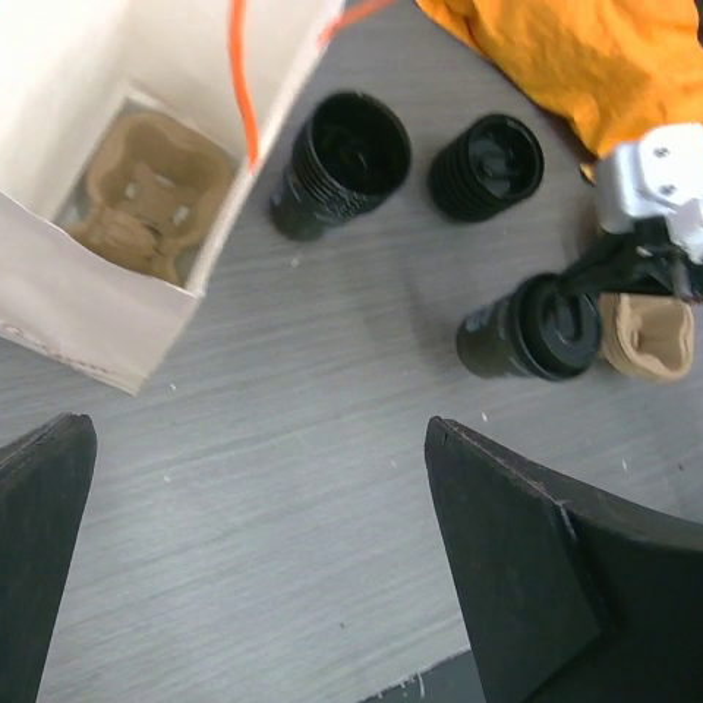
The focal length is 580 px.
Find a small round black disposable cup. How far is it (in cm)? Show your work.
Location: (352, 153)
Edges: (293, 237), (386, 107)
Apparent size = sqrt((386 - 293)**2 + (237 - 107)**2) = 160 px
Actual size ~ 13.1 cm
Depth = focal length * actual size / apparent size = 580 * 13.1 / 160 = 47.5 cm
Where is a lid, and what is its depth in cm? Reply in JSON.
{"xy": [560, 325], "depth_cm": 44.5}
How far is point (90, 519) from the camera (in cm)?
42.7
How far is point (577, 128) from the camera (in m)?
0.656
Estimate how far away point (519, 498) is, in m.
0.095
